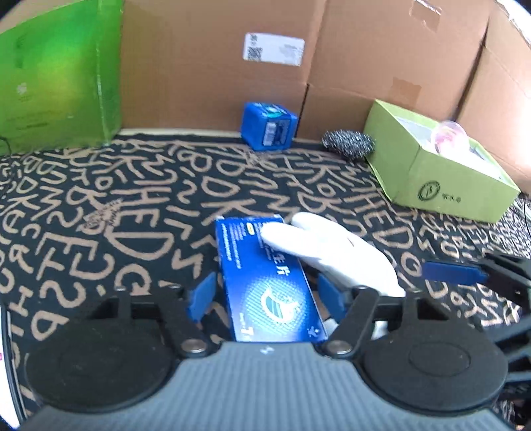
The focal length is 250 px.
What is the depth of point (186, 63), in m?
0.282
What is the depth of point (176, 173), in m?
0.261
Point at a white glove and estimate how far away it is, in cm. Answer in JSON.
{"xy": [332, 252], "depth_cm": 16.5}
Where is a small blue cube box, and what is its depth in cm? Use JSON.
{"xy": [269, 128], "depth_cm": 30.6}
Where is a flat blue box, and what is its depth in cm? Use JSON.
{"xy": [265, 282], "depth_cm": 16.0}
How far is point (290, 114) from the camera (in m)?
0.316
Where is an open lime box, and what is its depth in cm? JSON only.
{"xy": [441, 179], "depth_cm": 25.5}
